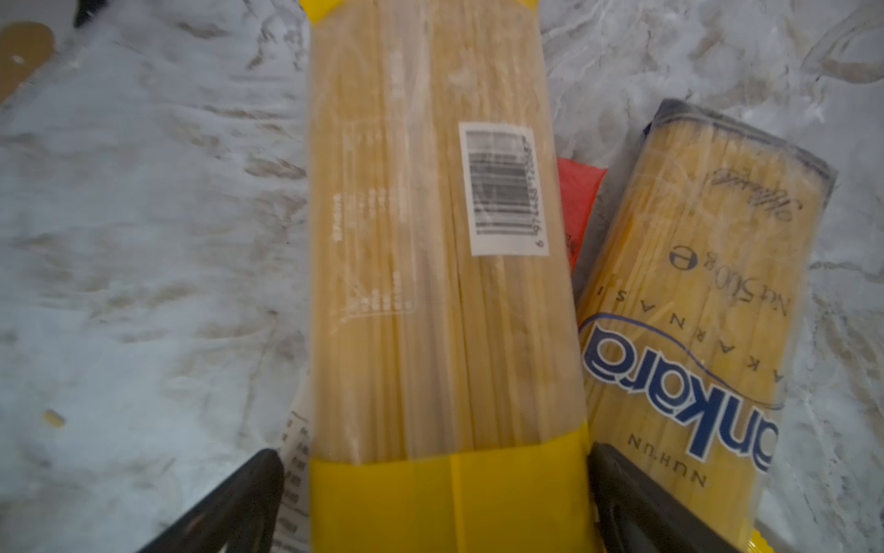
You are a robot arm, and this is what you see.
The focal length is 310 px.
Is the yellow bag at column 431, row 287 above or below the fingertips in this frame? The yellow bag at column 431, row 287 appears above the fingertips in the frame.
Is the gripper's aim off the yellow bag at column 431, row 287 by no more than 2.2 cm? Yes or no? No.
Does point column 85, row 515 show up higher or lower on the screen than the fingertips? In the picture, point column 85, row 515 appears lower than the fingertips.
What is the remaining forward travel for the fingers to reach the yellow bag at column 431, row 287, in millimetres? Still 12 mm.
